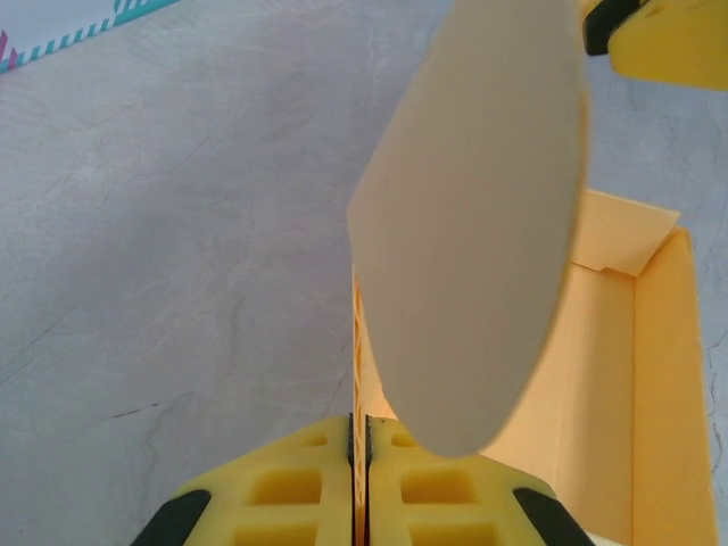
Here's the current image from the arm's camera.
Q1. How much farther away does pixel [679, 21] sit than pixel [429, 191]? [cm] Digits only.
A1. 6.0

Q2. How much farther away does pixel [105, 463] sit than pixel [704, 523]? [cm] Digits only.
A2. 3.1

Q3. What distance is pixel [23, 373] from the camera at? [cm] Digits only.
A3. 18.8

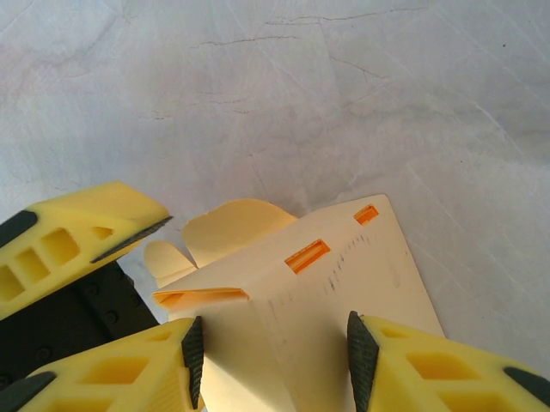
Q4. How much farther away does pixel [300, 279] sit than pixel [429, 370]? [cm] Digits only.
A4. 2.5

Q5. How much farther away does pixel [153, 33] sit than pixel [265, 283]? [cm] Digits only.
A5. 12.5

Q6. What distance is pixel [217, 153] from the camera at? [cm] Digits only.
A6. 20.7

